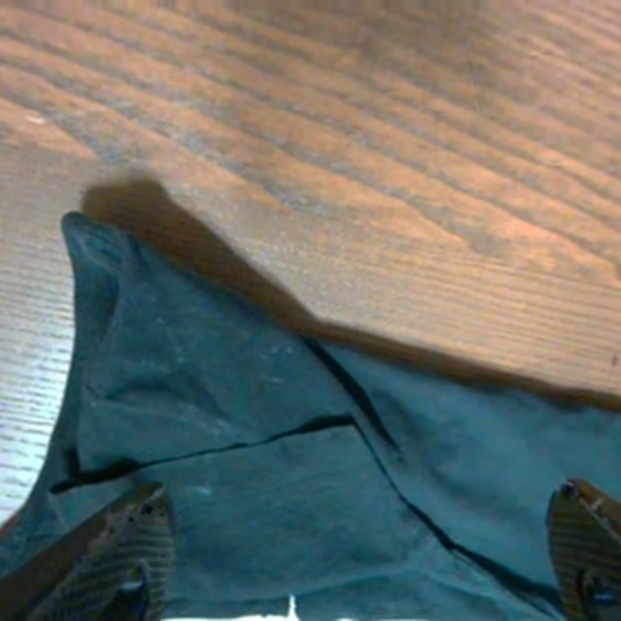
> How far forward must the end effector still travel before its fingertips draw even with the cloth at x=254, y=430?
Approximately 11 cm.
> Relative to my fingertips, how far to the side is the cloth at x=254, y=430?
Best guess: 4 cm to the left.
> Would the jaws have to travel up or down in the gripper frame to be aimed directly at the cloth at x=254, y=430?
You'd move down.
